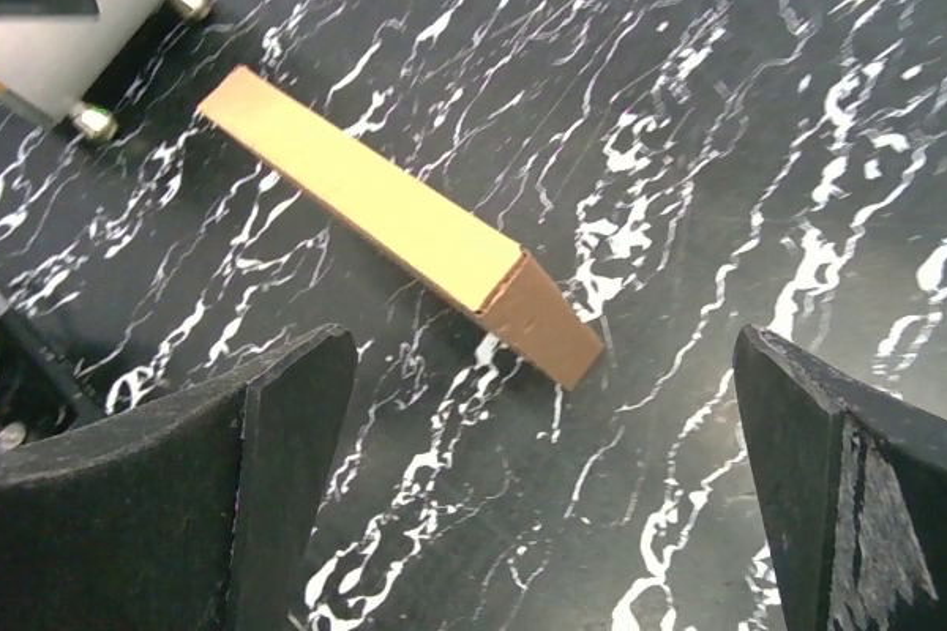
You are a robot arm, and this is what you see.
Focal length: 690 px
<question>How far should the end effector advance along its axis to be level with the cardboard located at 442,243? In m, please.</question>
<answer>0.096</answer>
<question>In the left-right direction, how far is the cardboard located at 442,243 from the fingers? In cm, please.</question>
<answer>4.3 left</answer>
